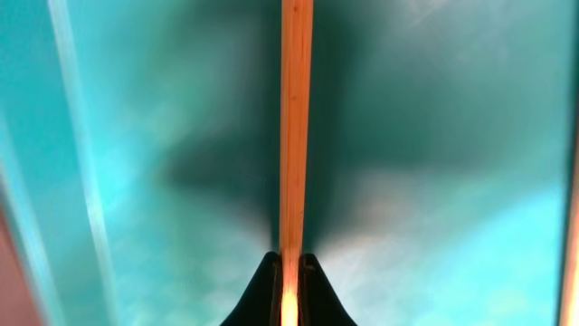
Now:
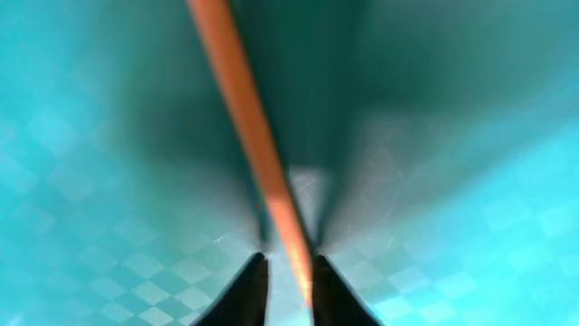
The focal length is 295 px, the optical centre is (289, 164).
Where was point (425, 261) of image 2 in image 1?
out of view
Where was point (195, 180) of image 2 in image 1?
[430, 146]
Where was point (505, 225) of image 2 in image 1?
out of view
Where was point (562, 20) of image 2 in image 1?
out of view
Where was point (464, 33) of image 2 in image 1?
out of view
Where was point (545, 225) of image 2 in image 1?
out of view
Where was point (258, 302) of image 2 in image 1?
on the gripper
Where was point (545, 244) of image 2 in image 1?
out of view
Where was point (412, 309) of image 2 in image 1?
out of view
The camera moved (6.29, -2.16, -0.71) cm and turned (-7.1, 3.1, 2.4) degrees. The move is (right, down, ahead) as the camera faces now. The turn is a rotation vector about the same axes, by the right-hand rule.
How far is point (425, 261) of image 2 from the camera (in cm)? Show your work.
In image 1: out of view, so can't triangulate
Estimated depth ≈ 10.2 cm
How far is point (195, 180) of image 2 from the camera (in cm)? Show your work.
In image 1: (430, 146)
Lens distortion: small
With the camera's turn undone = (430, 146) rotated by (7.1, -3.1, -2.4) degrees = (411, 104)
Parallax in x = 411 - 195 = 216 px
Pixels from centre = 411 - 289 = 122 px
Depth = (focal length * move right - pixels from centre * move ahead) / parallax = (295 * 6.29 - 122 * (-0.71)) / 216 = (1855.55 - (-86.62)) / 216 = 1942.17 / 216 = 9.0 cm
